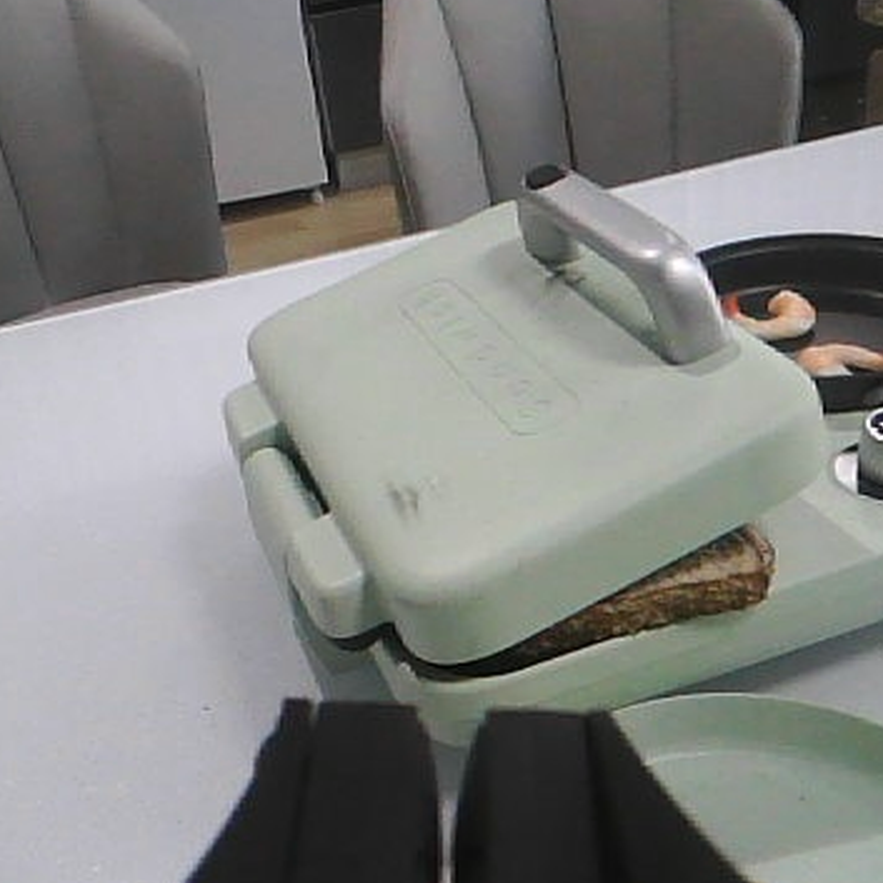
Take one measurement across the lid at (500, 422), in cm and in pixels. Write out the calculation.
Actual span ≈ 17.8 cm
Opposite edges: (281, 542), (717, 306)
Span in the image = √((717 - 281)² + (542 - 306)²) = 496 px
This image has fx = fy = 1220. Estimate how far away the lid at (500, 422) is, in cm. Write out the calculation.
Distance = focal length × actual span / span in the image = 1220 × 17.8 / 496 = 43.8 cm
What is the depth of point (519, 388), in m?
0.457
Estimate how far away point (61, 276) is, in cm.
173.3
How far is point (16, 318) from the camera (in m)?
1.705
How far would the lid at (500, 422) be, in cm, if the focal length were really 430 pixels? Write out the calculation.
Distance = focal length × actual span / span in the image = 430 × 17.8 / 496 = 15.4 cm
